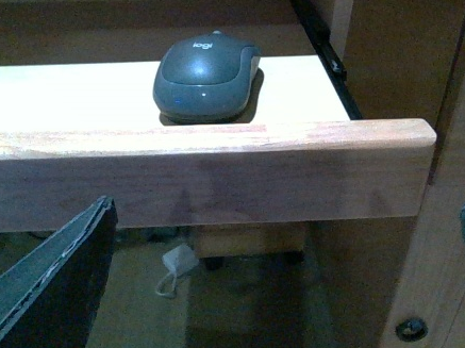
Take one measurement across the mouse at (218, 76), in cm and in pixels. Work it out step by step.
Real size ≈ 5.7 cm
Opposite edges: (155, 76), (254, 76)
Size in pixels = 254 - 155 = 99 px
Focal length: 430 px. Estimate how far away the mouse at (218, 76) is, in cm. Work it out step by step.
Distance from the camera = focal length * real size / size in pixels = 430 * 5.7 / 99 = 24.8 cm
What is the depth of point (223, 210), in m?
0.21
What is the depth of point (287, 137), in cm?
19.9
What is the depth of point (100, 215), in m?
0.09
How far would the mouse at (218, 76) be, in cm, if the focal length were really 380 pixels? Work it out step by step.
Distance from the camera = focal length * real size / size in pixels = 380 * 5.7 / 99 = 21.9 cm
